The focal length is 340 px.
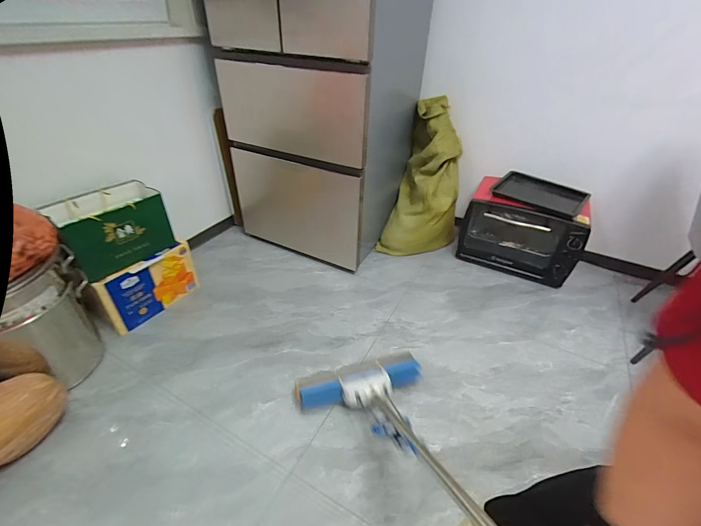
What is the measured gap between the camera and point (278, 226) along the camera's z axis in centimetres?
171.2

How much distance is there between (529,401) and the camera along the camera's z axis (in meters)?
1.01

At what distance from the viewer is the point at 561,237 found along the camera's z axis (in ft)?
4.23

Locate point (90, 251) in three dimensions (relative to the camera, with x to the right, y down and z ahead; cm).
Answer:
(-75.8, -3.2, 99.5)

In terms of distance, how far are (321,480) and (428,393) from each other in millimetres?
390

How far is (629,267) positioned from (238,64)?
5.774 ft

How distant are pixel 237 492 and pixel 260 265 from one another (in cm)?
86.9

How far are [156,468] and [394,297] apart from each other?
91.3cm

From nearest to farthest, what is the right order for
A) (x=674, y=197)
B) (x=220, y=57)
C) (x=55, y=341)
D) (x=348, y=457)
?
(x=348, y=457), (x=55, y=341), (x=220, y=57), (x=674, y=197)

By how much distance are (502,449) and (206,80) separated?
1.51 metres

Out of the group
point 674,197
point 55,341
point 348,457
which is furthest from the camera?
point 674,197

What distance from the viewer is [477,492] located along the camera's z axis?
2.701 feet

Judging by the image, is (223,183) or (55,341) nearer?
(55,341)

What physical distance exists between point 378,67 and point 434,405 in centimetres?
109.9

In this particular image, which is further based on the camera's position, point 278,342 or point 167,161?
point 167,161

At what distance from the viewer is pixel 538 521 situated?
559 millimetres

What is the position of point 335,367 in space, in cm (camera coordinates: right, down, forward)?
(-4.9, 33.4, 109.0)

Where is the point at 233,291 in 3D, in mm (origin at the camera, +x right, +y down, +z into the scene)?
(-457, 111, 1337)

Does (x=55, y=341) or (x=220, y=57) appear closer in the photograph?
(x=55, y=341)

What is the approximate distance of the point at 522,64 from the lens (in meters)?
1.12

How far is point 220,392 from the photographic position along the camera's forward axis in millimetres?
1015

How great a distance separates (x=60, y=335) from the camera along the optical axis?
39.15 inches

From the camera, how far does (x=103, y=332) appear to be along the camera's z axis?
113.7 cm
